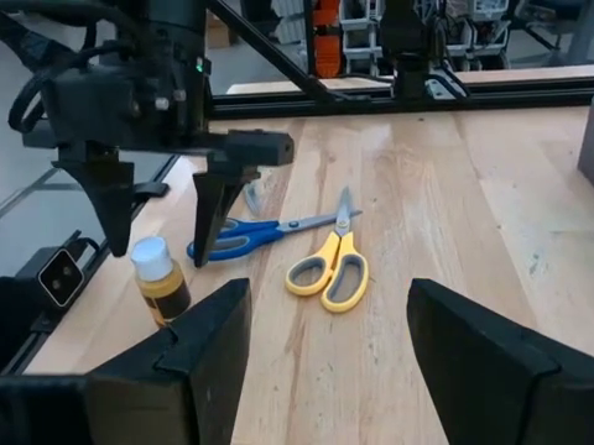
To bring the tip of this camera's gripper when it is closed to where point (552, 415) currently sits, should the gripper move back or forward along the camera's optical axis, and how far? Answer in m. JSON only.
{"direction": "back", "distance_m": 0.054}

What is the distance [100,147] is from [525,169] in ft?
1.512

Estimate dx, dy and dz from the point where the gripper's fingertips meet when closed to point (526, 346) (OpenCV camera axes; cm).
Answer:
(3.0, 0.2, -4.1)

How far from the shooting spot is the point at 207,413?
0.069 m

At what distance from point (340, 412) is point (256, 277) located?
152 mm

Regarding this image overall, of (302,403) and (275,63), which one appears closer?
(302,403)

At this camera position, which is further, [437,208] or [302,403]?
[437,208]

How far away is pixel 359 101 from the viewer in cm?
64.8

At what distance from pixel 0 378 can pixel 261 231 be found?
390 mm

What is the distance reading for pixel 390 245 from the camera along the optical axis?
0.404 meters

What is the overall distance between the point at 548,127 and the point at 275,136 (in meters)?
0.488

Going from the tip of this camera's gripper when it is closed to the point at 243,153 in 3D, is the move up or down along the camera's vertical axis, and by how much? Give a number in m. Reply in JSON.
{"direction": "up", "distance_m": 0.060}

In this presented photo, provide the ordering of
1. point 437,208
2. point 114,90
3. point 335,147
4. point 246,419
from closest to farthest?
point 114,90, point 246,419, point 437,208, point 335,147

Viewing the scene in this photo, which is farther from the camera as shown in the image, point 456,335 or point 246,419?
point 246,419

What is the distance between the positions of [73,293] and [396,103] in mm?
518

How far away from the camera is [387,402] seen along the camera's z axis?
0.279 m

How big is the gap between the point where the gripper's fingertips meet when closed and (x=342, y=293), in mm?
258

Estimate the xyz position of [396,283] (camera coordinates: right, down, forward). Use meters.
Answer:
(0.090, 0.055, 0.364)

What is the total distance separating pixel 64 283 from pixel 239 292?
0.345m

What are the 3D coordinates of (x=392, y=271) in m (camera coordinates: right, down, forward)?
(0.089, 0.046, 0.376)

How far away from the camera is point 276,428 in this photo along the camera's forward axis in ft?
0.894

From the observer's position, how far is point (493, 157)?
0.515 m

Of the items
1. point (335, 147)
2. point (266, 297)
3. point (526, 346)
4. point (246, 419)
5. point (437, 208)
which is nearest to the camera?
point (526, 346)

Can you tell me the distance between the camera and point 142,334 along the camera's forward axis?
0.346 metres

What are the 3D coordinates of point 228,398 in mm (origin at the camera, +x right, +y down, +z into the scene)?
(-14, 37, 83)

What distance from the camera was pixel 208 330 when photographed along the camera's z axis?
0.243 feet

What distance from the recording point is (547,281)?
35.0 cm
